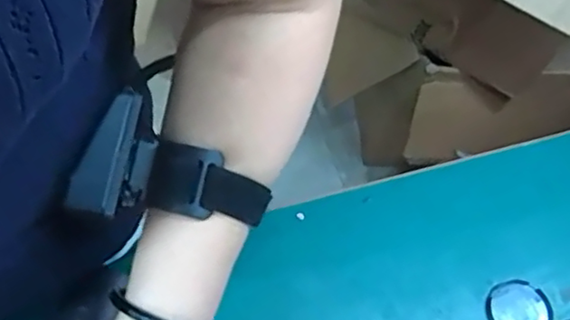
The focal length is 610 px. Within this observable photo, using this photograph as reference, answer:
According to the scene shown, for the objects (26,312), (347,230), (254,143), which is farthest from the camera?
(347,230)

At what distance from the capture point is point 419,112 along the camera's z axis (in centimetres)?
111.6

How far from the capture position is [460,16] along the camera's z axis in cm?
97.1

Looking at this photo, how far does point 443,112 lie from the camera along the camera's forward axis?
111.7cm

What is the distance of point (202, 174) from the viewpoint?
300 mm

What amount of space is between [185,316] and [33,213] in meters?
0.093

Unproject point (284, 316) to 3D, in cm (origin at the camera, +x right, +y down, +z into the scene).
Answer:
(-0.1, 12.7, 48.4)

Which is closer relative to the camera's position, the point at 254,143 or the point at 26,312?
the point at 254,143

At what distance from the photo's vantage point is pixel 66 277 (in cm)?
38.9

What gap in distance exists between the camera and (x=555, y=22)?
0.685 metres

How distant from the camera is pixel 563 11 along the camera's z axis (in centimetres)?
68.2

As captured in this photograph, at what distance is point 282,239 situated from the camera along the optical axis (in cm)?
51.1

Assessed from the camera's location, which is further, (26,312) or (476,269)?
(476,269)

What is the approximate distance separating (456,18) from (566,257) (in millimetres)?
526

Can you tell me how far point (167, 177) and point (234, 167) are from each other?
34 mm

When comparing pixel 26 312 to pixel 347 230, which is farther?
pixel 347 230

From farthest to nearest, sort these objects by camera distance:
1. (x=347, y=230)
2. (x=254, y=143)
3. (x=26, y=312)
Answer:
(x=347, y=230)
(x=26, y=312)
(x=254, y=143)

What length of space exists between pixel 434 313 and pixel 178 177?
0.288 metres

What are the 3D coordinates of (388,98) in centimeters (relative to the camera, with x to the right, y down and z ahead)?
(19.5, -11.5, 122.9)

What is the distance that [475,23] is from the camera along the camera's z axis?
97.1 centimetres

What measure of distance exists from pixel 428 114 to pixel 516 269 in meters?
0.619

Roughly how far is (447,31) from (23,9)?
0.913 m

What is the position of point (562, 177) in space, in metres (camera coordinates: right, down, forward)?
(0.245, 0.019, 0.578)
